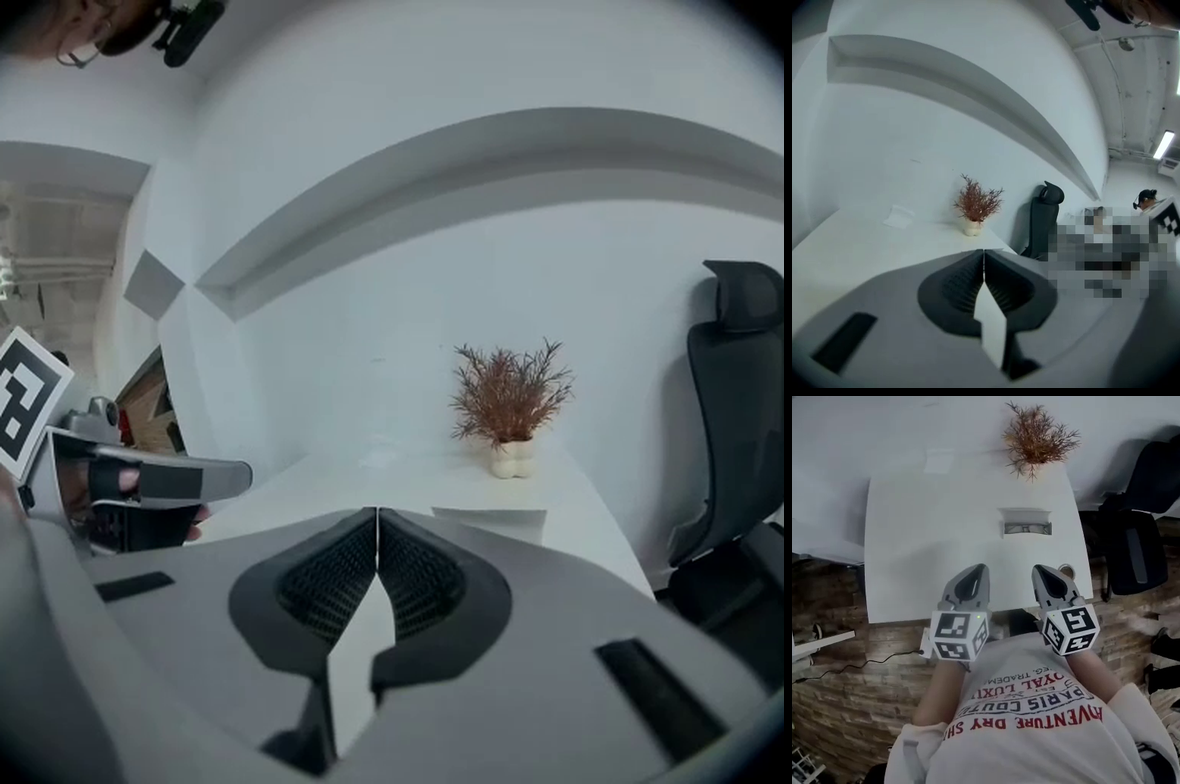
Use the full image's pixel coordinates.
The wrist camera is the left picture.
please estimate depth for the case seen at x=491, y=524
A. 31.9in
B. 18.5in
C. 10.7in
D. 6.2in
C.
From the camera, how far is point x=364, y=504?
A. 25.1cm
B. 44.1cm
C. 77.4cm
B.
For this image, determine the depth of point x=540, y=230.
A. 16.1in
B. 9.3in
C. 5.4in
A.
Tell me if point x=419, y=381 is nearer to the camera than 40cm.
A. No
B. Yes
A.
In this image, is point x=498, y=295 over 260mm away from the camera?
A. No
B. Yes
B.
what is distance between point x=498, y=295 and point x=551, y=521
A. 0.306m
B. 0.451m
B.
